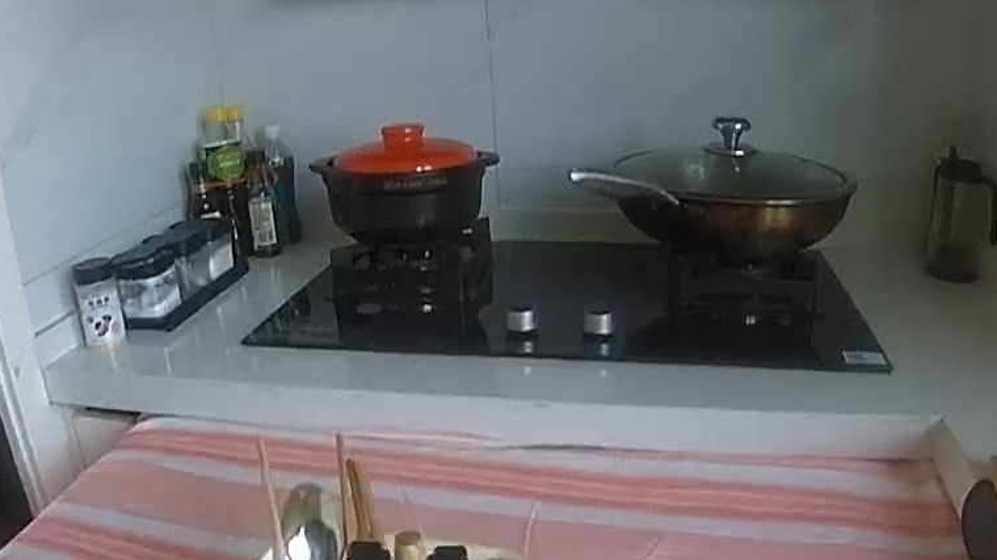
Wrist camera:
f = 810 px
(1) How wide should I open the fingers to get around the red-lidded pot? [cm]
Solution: 20.3
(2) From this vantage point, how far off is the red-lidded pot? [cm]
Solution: 97.7
